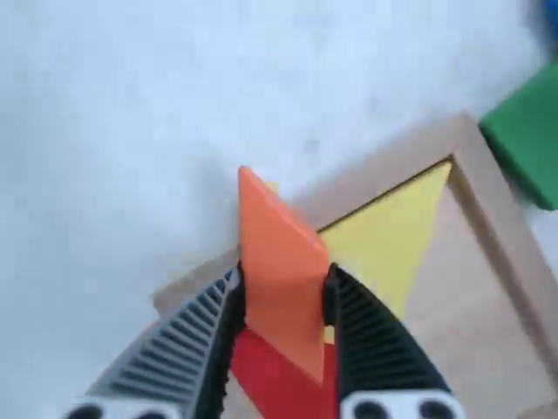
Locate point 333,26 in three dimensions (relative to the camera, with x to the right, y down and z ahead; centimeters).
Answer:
(1.7, -4.8, 10.7)

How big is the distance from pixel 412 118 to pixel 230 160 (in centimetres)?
5.4

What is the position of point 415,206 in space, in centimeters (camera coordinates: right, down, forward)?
(4.3, 0.0, 11.7)

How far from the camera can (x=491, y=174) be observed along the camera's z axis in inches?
4.52

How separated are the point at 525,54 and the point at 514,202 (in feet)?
0.14

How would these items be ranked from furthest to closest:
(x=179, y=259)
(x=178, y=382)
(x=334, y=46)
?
(x=179, y=259) > (x=334, y=46) > (x=178, y=382)

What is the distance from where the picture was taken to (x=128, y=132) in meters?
0.12

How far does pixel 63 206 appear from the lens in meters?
0.13

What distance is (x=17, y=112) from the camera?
0.390 ft

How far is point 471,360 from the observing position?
0.13 metres

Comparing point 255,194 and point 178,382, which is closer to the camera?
point 178,382

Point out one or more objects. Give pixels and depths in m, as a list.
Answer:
- orange parallelogram [279,261]: 0.117 m

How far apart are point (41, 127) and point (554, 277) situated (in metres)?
0.16

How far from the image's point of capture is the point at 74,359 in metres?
0.14

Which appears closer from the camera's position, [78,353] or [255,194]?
[255,194]

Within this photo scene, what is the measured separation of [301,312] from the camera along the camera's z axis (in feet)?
0.40

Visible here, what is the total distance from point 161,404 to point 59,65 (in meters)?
0.10

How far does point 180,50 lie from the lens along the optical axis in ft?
0.36
